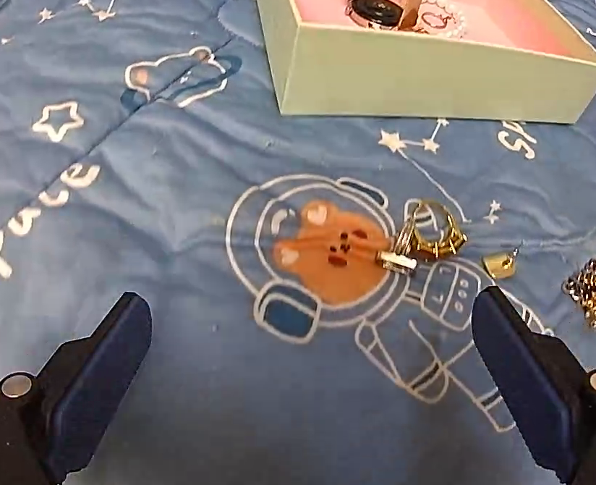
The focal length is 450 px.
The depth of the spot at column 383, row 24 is 249 millimetres.
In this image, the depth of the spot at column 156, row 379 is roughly 120 millimetres.
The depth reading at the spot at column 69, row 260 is 132 millimetres.
